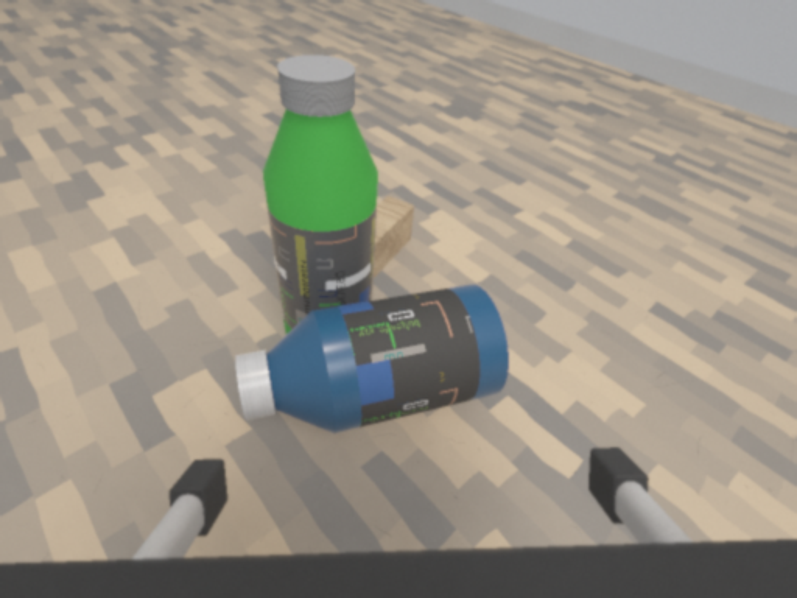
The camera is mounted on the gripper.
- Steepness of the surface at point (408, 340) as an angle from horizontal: 26°
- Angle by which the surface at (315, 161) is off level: 66°
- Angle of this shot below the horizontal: 44°
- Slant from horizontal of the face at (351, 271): 90°
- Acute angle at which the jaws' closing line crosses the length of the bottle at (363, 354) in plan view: 16°
